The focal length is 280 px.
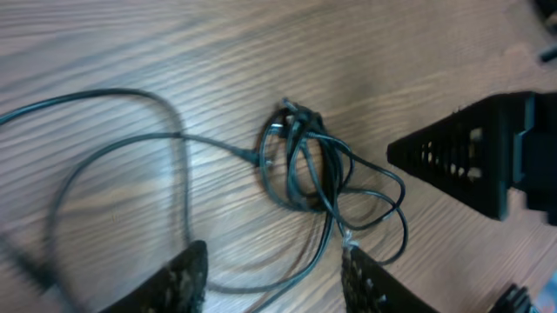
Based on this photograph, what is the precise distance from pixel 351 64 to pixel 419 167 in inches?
7.29

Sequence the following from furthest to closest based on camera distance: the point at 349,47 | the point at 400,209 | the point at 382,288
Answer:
the point at 400,209
the point at 349,47
the point at 382,288

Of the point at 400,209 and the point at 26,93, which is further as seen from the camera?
the point at 400,209

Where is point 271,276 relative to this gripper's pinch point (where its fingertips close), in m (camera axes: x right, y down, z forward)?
(-0.006, 0.083, 0.179)

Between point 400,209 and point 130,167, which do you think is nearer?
point 130,167

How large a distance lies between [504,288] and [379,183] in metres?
0.323

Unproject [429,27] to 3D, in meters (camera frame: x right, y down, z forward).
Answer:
(0.218, -0.189, 0.407)

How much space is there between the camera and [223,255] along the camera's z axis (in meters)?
0.254

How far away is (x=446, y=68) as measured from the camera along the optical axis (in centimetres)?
41.9

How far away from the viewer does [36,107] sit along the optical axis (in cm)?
20.0

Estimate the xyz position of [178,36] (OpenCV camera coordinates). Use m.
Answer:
(-0.089, -0.106, 0.248)

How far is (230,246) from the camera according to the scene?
0.258 meters

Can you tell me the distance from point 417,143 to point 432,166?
2.0 centimetres

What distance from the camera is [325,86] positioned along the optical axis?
31.7 centimetres

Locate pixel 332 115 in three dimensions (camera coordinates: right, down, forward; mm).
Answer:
(59, -47, 318)

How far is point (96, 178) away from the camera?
0.703ft

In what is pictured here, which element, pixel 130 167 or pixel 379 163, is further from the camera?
pixel 379 163

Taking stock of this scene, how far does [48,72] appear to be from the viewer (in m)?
0.205

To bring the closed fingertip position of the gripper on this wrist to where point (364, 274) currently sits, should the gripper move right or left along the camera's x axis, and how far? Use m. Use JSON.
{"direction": "right", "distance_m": 0.023}

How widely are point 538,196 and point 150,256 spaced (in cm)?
26.2

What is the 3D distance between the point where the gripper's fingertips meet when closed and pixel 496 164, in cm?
12.6

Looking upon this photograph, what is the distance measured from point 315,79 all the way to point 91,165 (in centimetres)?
22.6

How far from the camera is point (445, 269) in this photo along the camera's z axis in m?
0.391

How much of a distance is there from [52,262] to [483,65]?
611mm

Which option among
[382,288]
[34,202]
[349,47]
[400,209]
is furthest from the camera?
[400,209]

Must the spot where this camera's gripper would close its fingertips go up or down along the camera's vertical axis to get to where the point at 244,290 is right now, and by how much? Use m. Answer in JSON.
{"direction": "down", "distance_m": 0.090}

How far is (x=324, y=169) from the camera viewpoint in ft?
1.011
